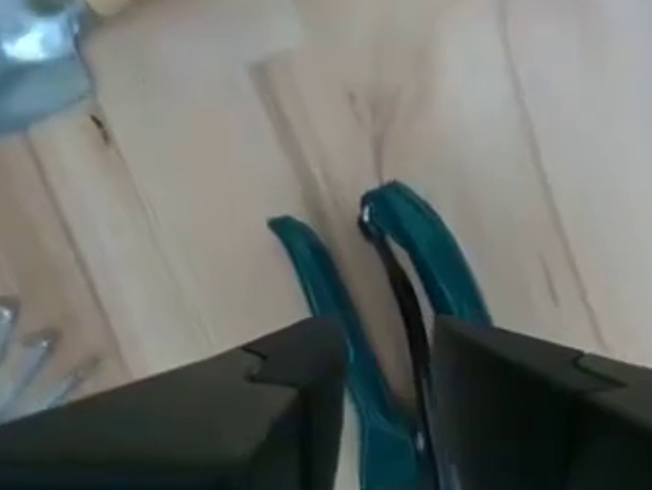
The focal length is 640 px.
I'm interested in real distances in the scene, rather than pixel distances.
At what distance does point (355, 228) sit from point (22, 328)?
11.7cm

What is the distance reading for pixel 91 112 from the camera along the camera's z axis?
20.7 cm

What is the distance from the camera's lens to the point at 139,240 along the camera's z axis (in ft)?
0.69

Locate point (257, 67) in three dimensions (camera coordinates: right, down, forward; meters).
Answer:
(-0.022, -0.056, 0.202)

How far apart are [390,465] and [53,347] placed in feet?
0.39

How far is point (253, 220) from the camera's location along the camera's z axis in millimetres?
206

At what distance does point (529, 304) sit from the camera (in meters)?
0.20

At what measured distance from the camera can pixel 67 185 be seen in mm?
210

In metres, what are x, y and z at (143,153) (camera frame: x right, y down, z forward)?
(-0.059, -0.030, 0.207)

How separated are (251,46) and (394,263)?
83 mm

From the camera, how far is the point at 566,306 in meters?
0.20

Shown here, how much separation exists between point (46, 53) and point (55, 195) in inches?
1.80

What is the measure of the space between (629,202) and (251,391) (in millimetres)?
170

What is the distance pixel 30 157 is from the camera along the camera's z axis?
0.21 metres

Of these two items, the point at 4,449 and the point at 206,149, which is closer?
the point at 4,449

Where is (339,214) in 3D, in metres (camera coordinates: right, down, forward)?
(0.004, -0.010, 0.204)

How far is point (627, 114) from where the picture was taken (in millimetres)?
195

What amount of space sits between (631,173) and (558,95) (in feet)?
0.11

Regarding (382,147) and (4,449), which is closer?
(4,449)

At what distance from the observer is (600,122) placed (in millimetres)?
195
